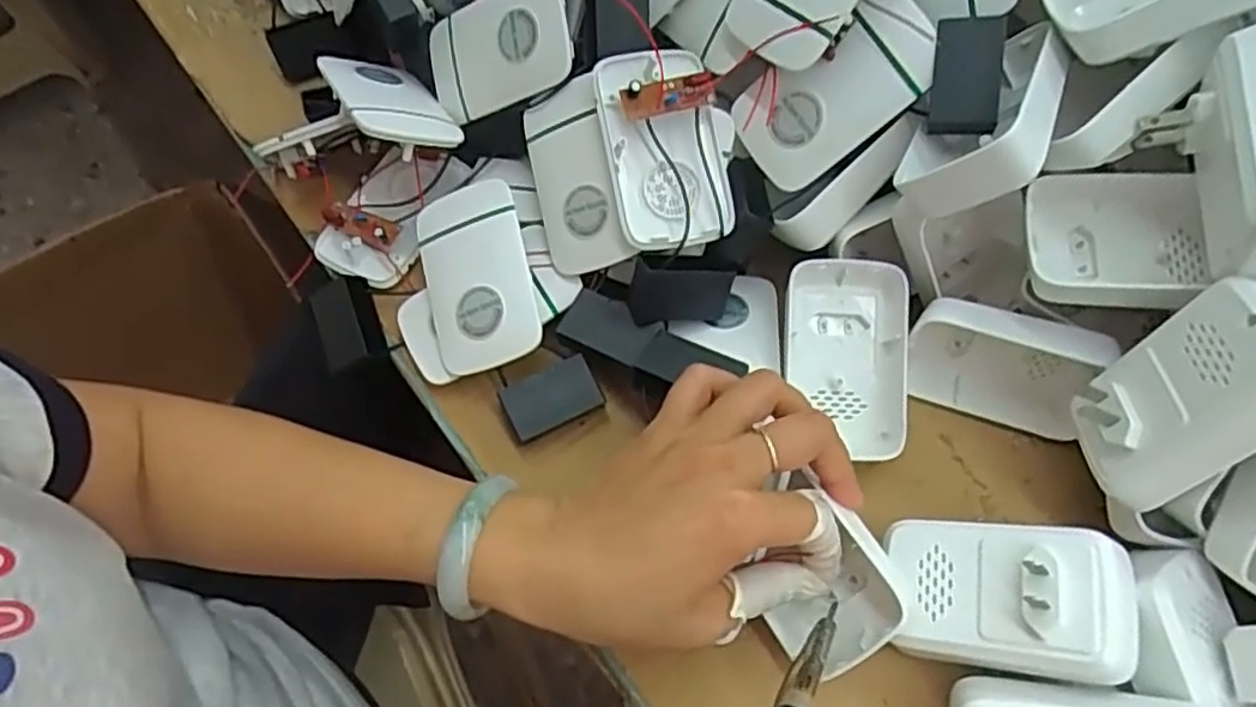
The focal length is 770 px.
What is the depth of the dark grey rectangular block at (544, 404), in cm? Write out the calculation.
Opposite edges: (506, 418), (593, 376)
Actual size ≈ 4.9 cm
Size in pixels = √((593 - 506)² + (418 - 376)²) = 97 px
Depth = focal length · actual size / size in pixels = 770 · 4.9 / 97 = 38.9 cm
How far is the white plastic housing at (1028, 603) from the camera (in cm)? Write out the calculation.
Opposite edges: (898, 586), (1136, 598)
Actual size ≈ 9.8 cm
Size in pixels = √((1136 - 898)² + (598 - 586)²) = 238 px
Depth = focal length · actual size / size in pixels = 770 · 9.8 / 238 = 31.7 cm
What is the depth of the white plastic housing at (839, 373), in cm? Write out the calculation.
Opposite edges: (855, 259), (851, 460)
Actual size ≈ 10.1 cm
Size in pixels = √((855 - 851)² + (460 - 259)²) = 201 px
Depth = focal length · actual size / size in pixels = 770 · 10.1 / 201 = 38.7 cm
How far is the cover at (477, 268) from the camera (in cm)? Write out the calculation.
Opposite edges: (479, 181), (479, 373)
Actual size ≈ 9.9 cm
Size in pixels = 373 - 181 = 192 px
Depth = focal length · actual size / size in pixels = 770 · 9.9 / 192 = 39.7 cm
